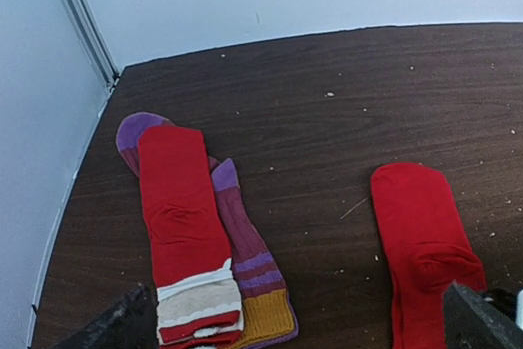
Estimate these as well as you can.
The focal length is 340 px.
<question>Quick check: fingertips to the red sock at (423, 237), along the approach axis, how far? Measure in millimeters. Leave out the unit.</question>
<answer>158</answer>
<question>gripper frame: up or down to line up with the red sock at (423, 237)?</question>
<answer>down</answer>
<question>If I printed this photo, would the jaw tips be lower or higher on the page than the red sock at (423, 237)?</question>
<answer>lower</answer>
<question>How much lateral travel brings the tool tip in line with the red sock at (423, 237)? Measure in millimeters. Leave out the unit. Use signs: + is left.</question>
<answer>-112</answer>
